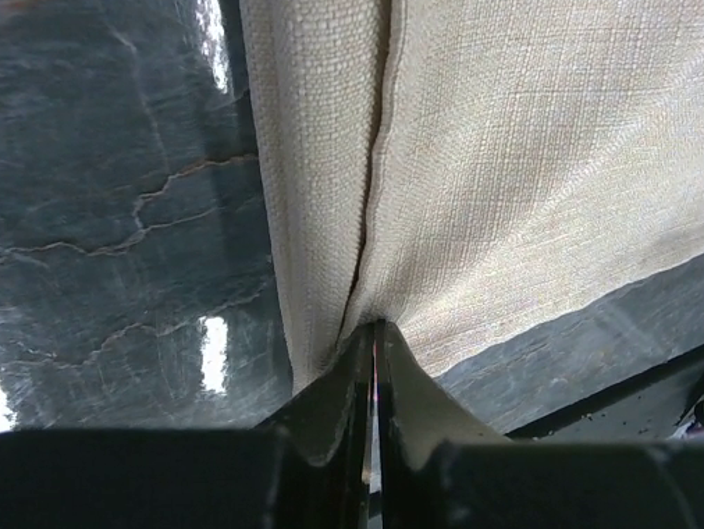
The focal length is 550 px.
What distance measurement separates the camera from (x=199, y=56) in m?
0.088

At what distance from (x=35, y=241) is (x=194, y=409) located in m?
0.063

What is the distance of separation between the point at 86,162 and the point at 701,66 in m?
0.163

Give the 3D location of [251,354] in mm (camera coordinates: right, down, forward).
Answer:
(-25, 22, 137)

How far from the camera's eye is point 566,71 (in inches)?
5.06

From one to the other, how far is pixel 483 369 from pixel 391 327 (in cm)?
8.1

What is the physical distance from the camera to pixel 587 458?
32mm

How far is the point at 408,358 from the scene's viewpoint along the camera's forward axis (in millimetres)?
116

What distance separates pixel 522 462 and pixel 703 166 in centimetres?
20.1

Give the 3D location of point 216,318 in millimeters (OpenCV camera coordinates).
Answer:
(-30, 12, 124)

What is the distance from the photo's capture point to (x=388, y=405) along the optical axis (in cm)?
9.7

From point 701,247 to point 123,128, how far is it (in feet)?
0.779

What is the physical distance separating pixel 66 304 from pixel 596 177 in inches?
5.64

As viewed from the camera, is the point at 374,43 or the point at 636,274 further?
the point at 636,274

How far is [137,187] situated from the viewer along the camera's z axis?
0.317ft

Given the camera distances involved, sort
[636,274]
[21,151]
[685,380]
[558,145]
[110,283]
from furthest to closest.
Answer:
[685,380]
[636,274]
[558,145]
[110,283]
[21,151]

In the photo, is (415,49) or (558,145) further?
(558,145)

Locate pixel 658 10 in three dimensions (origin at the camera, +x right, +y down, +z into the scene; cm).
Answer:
(7.5, -6.2, 12.9)

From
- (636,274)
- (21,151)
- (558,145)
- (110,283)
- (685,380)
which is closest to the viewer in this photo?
(21,151)

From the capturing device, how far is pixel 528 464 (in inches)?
1.26

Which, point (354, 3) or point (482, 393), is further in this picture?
point (482, 393)

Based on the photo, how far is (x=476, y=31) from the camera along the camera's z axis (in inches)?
4.29

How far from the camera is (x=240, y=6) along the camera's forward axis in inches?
3.35
